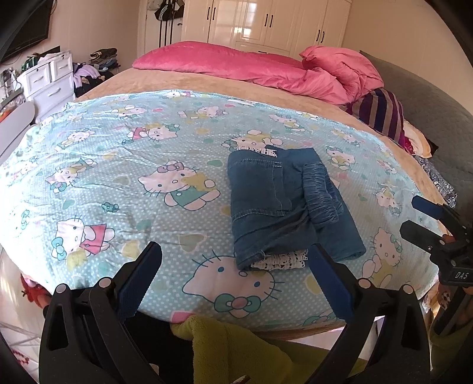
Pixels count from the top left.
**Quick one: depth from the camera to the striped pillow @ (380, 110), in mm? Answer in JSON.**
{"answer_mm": 704}

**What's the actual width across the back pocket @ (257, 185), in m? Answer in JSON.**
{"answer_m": 0.069}

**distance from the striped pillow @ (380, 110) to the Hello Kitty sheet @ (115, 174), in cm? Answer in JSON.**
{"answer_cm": 121.6}

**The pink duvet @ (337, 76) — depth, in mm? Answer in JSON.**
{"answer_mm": 770}

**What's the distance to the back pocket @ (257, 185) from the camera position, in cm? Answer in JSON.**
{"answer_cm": 23.1}

